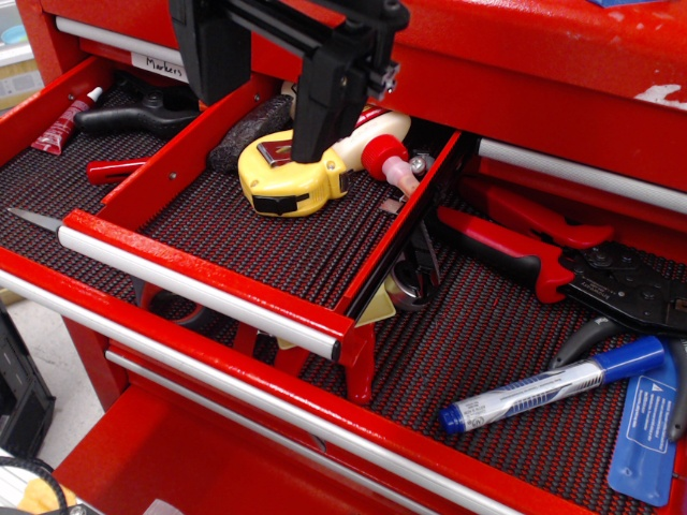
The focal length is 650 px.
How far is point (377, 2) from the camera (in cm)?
19.3
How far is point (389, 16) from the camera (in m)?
0.189
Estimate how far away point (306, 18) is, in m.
0.216
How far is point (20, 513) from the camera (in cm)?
25.5
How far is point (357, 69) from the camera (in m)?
0.205
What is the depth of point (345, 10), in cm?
19.1
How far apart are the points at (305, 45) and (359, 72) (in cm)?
2.2
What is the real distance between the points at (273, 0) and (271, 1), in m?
0.001
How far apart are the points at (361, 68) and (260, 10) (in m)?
0.043
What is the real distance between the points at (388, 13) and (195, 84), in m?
0.094
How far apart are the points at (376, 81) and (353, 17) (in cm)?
2.1
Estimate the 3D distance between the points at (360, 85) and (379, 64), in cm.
1.0
